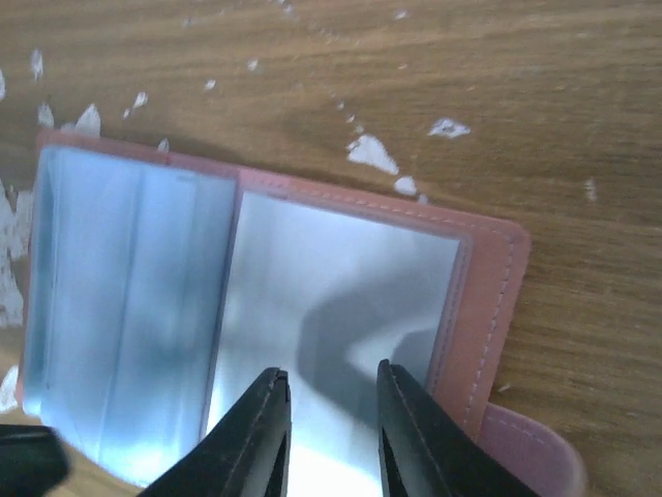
What's the fingertip-to-target distance if the target is the salmon card holder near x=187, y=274? Tell me briefly.
Answer:
5.0 centimetres, roughly.
